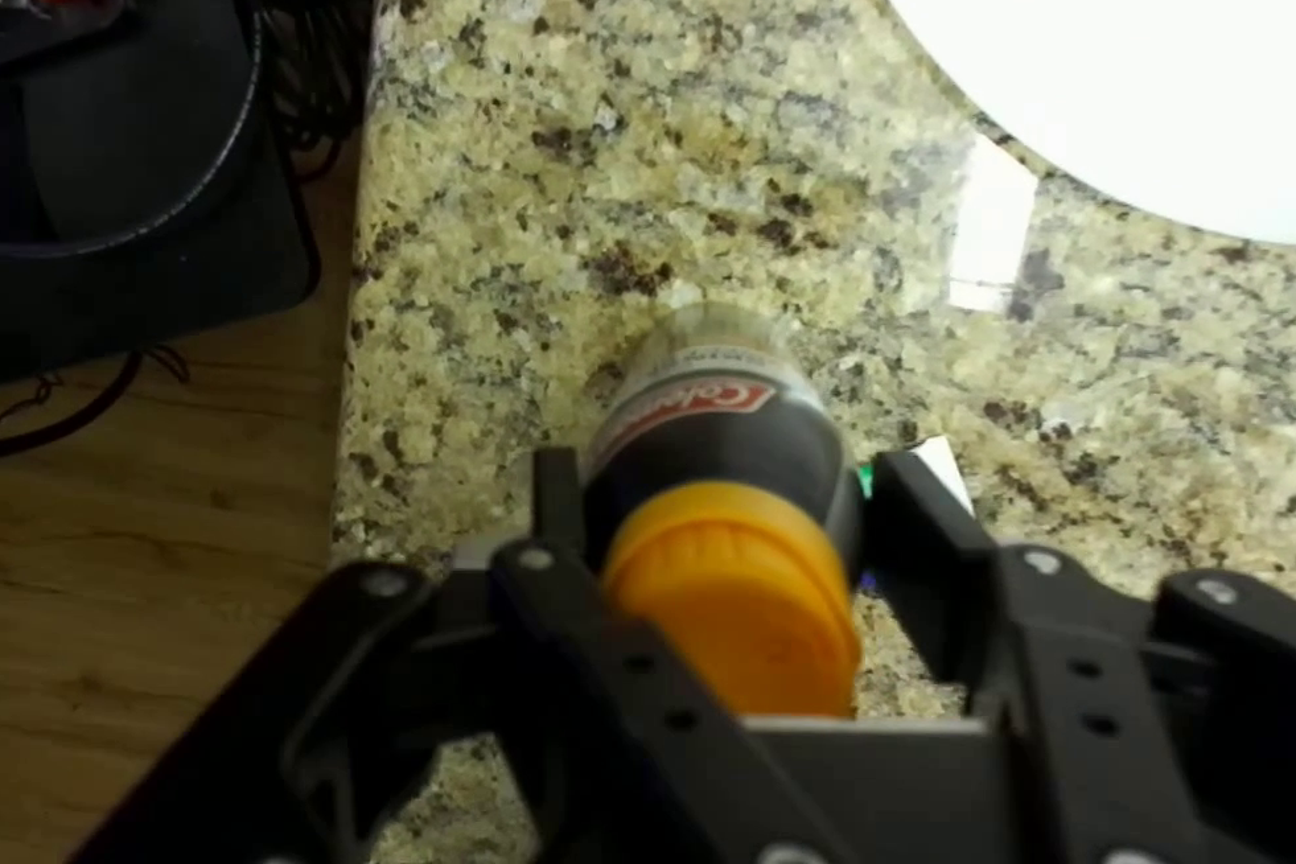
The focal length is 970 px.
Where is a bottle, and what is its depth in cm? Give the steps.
Position in the image: (720, 478)
Edges: (585, 508), (861, 510)
Apparent size = √((861 - 585)² + (510 - 508)²) = 276 px
Actual size ≈ 4.3 cm
Depth = focal length × actual size / apparent size = 970 × 4.3 / 276 = 15.1 cm
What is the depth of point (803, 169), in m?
0.29
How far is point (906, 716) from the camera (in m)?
0.31
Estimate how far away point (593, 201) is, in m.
0.30
